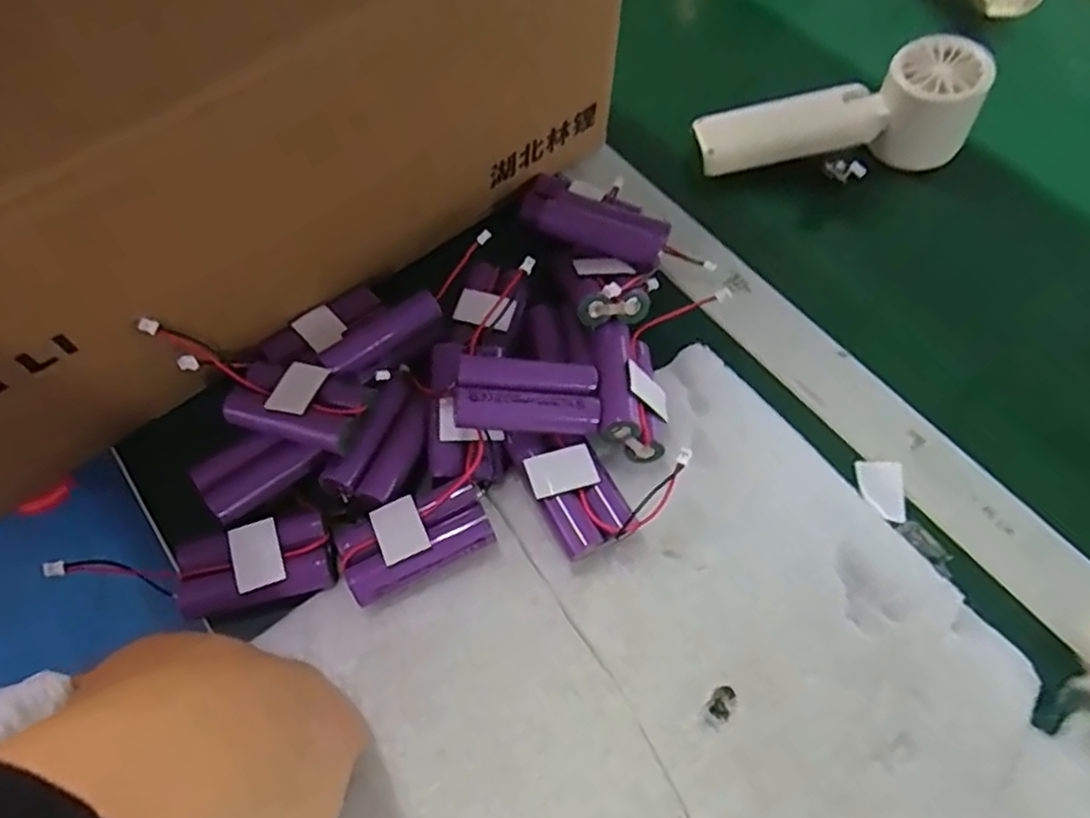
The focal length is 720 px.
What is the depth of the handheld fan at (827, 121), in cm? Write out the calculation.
Opposite edges: (704, 174), (997, 67)
Real size ≈ 18.9 cm
Size in the image = sqrt((997 - 704)^2 + (174 - 67)^2) = 312 px
Depth = focal length * real size / size in the image = 720 * 18.9 / 312 = 43.6 cm
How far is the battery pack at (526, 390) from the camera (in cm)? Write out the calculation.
Opposite edges: (430, 383), (601, 407)
Real size ≈ 7.9 cm
Size in the image = sqrt((601 - 430)^2 + (407 - 383)^2) = 173 px
Depth = focal length * real size / size in the image = 720 * 7.9 / 173 = 32.9 cm
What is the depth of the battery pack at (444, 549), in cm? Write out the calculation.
Opposite edges: (340, 574), (485, 508)
Real size ≈ 7.1 cm
Size in the image = sqrt((485 - 340)^2 + (574 - 508)^2) = 159 px
Depth = focal length * real size / size in the image = 720 * 7.1 / 159 = 32.2 cm
